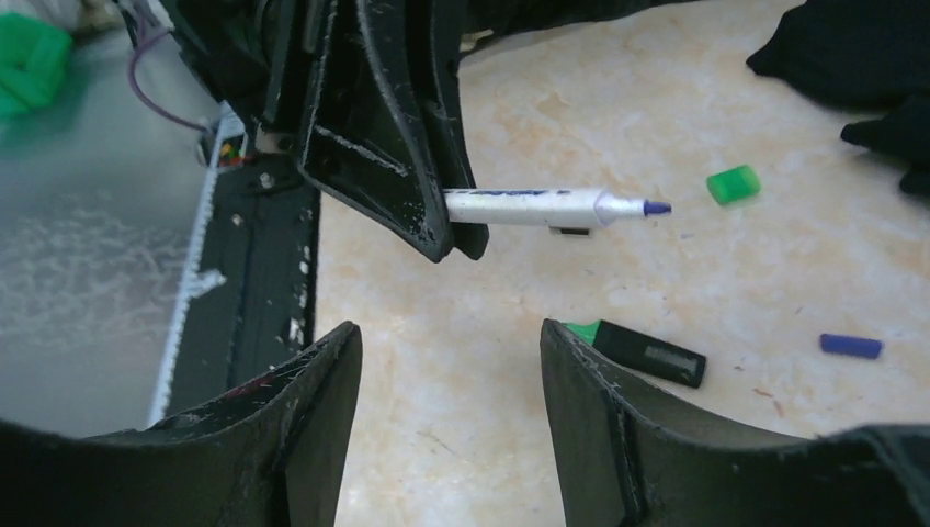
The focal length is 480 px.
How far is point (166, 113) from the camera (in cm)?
58.7
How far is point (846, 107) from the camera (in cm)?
39.5
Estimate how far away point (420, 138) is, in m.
0.180
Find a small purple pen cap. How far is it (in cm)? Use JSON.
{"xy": [841, 345], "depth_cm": 30.3}
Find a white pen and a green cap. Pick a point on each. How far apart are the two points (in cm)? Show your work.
White pen: pixel (579, 209), depth ≈ 14.5 cm
Green cap: pixel (734, 186), depth ≈ 37.2 cm
Difference in the image plane ≈ 18.3 cm
Depth difference = 37.2 - 14.5 = 22.7 cm
Distance = √(difference in the image plane² + depth difference²) = √(18.3² + 22.7²) = 29.2 cm
